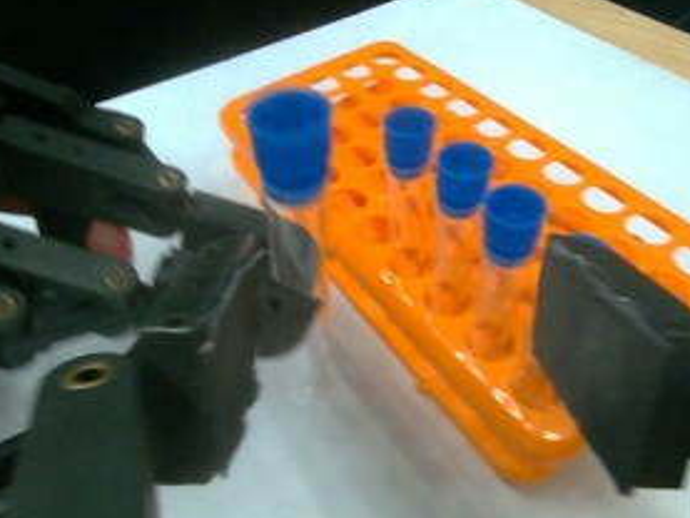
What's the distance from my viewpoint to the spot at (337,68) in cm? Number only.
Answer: 32.0
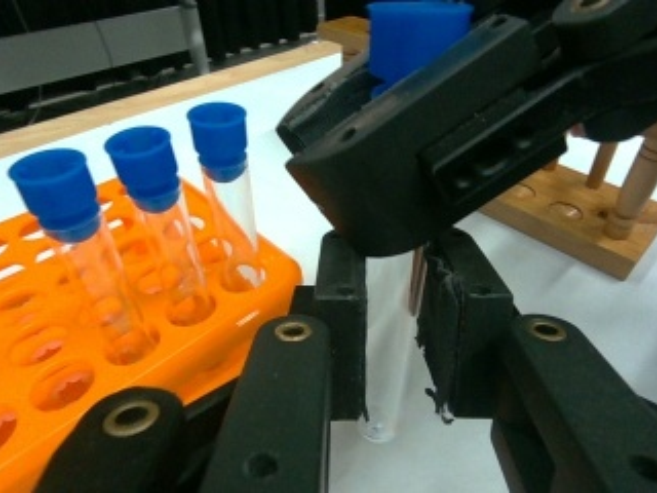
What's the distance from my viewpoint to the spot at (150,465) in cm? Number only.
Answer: 5.2
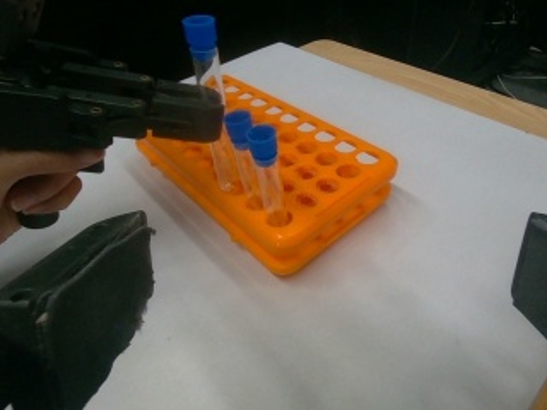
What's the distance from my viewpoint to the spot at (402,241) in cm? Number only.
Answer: 27.9
